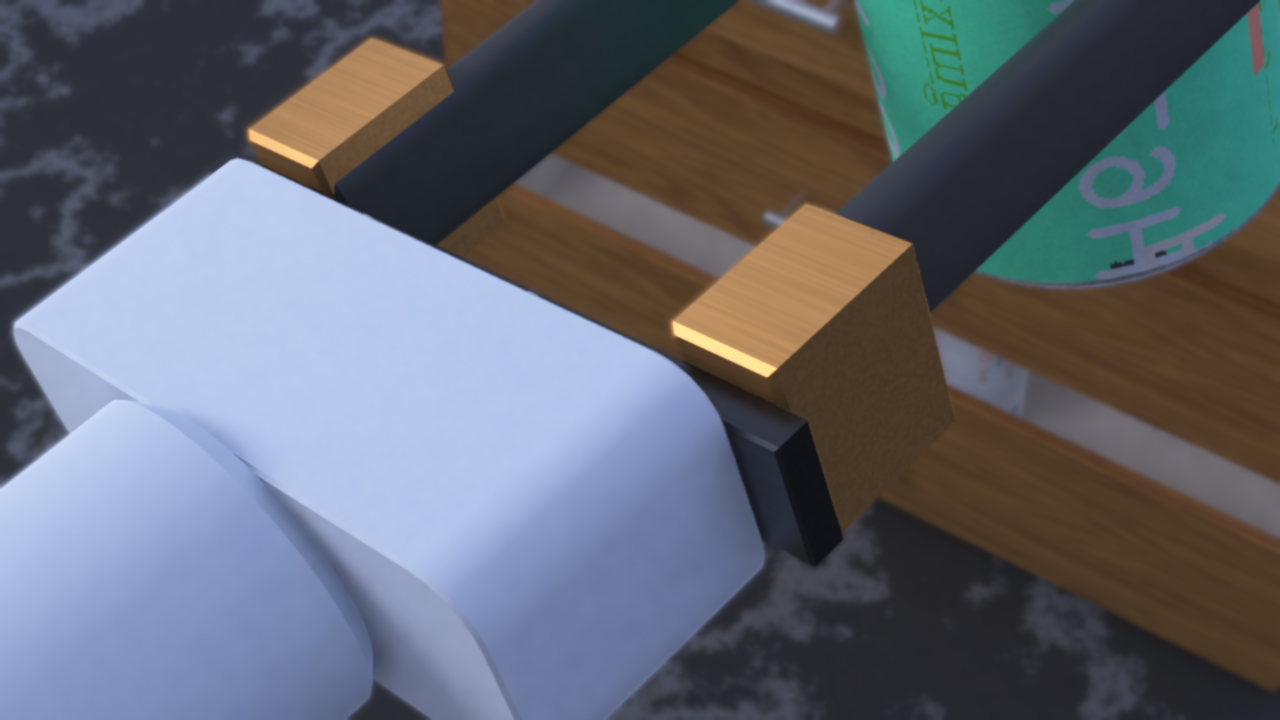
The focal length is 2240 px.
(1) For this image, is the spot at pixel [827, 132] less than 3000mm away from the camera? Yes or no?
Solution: yes
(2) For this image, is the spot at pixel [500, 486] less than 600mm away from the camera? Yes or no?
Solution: yes
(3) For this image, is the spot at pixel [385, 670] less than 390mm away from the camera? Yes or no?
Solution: yes
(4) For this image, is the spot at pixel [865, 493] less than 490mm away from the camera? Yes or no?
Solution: yes
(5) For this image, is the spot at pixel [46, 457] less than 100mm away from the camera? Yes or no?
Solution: no
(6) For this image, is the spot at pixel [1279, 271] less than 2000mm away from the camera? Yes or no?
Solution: yes
